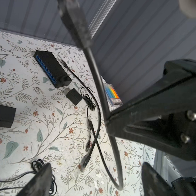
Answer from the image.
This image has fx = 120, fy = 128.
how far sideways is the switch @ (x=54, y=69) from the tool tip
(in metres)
0.146 m left
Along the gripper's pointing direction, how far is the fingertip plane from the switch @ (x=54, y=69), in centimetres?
about 36.3 cm
